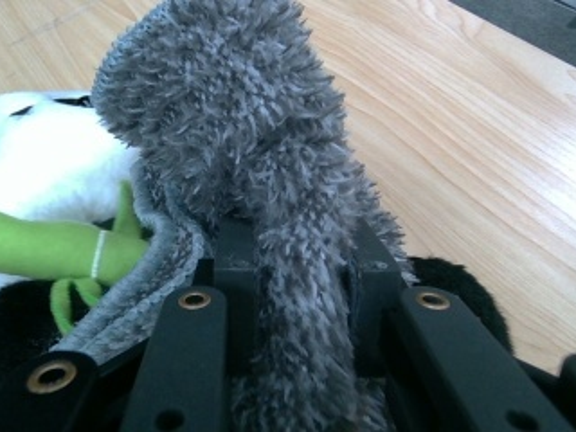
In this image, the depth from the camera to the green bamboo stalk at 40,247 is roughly 0.123 metres.
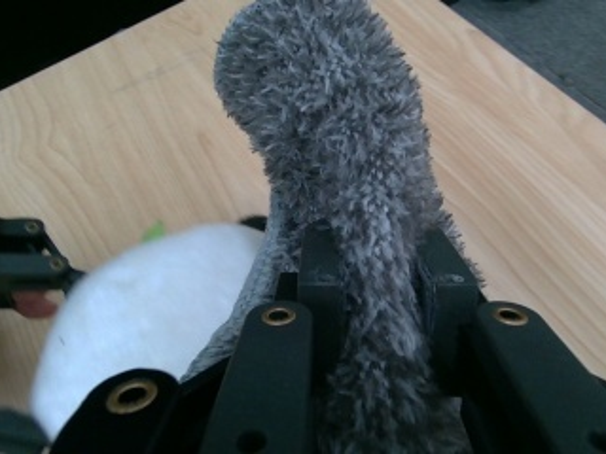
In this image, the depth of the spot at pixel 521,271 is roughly 0.248 metres.
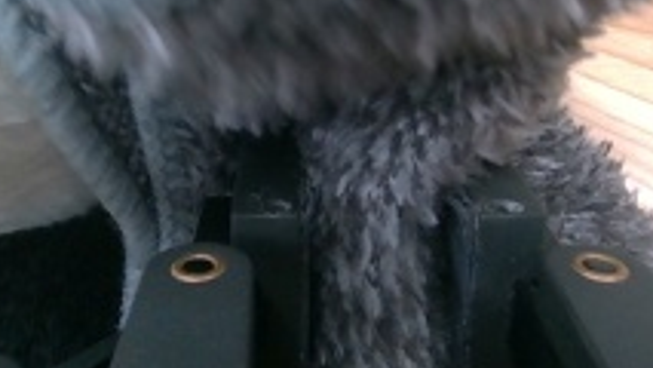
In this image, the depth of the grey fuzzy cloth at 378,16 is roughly 0.078 metres.
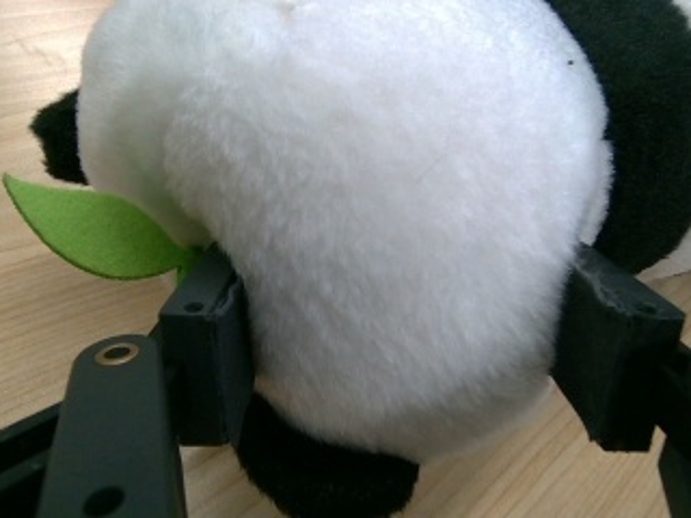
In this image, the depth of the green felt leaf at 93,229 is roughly 0.112 metres.
